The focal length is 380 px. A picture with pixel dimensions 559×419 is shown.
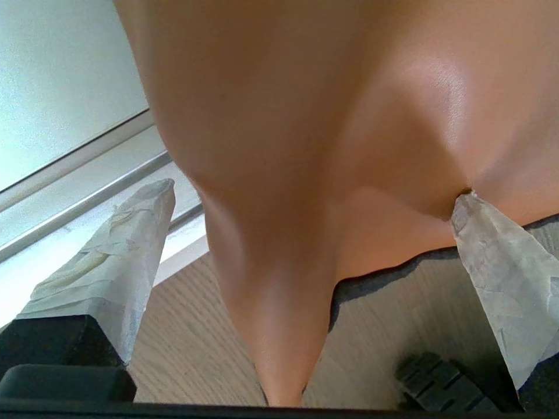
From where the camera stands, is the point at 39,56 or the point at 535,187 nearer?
the point at 535,187

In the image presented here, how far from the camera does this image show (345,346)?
1.370 feet

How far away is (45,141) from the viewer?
9.01 inches

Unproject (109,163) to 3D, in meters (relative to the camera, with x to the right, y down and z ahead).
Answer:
(-0.109, -0.029, 0.244)

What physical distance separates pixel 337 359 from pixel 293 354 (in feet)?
1.02

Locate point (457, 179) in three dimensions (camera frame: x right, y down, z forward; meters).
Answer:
(0.060, -0.010, 0.129)

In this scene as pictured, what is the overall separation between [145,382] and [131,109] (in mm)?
248

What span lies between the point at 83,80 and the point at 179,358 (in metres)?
0.25

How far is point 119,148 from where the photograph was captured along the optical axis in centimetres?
24.3

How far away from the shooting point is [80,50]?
0.747 feet

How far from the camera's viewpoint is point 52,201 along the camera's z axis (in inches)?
9.35

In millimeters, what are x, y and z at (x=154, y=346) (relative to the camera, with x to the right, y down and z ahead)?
(-114, 125, 344)

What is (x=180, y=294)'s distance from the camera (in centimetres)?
34.6

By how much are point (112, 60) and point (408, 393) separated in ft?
1.50

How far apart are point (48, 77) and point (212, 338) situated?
0.26 m

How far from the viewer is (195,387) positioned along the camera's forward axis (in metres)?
0.36

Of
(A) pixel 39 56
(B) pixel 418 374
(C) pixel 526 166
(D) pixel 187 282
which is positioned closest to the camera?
(C) pixel 526 166

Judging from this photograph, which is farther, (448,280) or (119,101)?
(448,280)

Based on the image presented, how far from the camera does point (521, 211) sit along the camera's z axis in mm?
141

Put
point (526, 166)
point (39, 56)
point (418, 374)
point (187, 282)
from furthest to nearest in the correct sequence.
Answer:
point (418, 374) > point (187, 282) > point (39, 56) > point (526, 166)

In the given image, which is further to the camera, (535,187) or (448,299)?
(448,299)

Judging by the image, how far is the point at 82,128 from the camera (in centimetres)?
23.5
